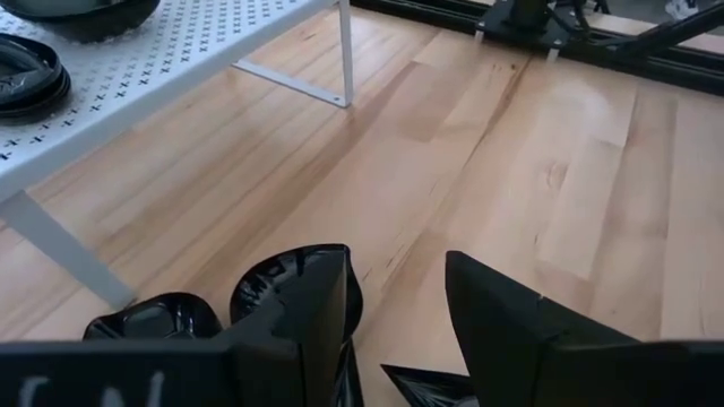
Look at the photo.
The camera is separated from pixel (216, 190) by 14 in.
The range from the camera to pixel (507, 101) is 18 in.
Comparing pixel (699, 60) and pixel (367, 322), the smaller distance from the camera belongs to pixel (367, 322).
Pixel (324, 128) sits 17 in from the camera.
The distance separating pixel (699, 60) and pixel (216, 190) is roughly 25 in.
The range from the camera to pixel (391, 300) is 11 in.
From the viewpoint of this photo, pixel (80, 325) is 11 in away.
